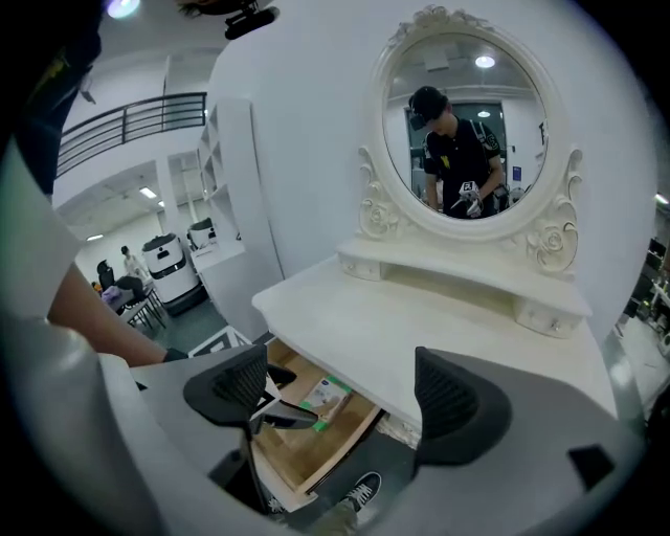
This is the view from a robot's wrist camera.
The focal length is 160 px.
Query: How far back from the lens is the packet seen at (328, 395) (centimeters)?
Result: Roughly 31.7 centimeters
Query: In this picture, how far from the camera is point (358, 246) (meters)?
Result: Roughly 0.532 meters
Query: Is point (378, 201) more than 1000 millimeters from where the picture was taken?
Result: No
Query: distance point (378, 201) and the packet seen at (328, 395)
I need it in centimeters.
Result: Roughly 57.0 centimeters
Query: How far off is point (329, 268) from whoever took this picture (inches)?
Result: Roughly 24.1 inches
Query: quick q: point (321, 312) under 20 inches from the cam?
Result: Yes
